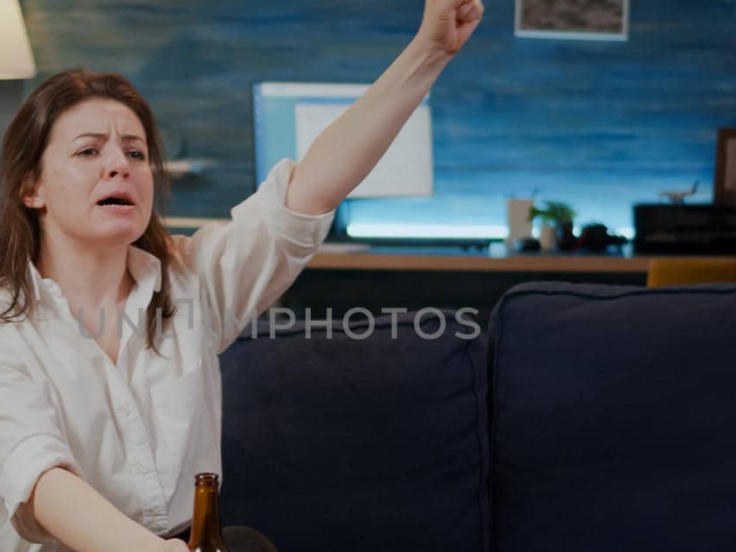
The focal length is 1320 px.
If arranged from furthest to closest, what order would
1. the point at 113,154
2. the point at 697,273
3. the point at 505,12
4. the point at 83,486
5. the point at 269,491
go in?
the point at 505,12
the point at 697,273
the point at 269,491
the point at 113,154
the point at 83,486

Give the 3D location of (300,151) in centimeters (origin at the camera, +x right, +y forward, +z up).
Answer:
(-24, 469, 44)

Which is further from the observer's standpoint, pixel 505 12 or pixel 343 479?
pixel 505 12

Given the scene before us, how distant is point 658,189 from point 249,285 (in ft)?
11.1

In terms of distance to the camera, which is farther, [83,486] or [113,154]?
[113,154]

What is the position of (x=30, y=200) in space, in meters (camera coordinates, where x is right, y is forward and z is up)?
(-0.47, 1.81, 0.11)

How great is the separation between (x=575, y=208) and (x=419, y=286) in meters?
0.65

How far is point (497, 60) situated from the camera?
490 cm

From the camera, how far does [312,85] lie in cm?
472

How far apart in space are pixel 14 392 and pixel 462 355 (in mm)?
856

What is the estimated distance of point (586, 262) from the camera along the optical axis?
167 inches

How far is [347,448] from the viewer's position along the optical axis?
2.12 meters

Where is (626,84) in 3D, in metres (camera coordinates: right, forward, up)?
(0.94, 4.89, 0.70)

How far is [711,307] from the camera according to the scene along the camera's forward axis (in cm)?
222

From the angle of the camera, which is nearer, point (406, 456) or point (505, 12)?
point (406, 456)

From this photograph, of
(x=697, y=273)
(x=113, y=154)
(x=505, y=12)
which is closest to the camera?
(x=113, y=154)

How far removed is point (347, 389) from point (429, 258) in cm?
210

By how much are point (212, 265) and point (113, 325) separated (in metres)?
0.17

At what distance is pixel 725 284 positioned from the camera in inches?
89.1

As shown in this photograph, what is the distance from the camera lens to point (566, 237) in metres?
4.54

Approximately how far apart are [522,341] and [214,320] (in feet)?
1.96

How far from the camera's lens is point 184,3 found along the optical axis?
15.9 ft

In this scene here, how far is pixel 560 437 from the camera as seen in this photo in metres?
2.16
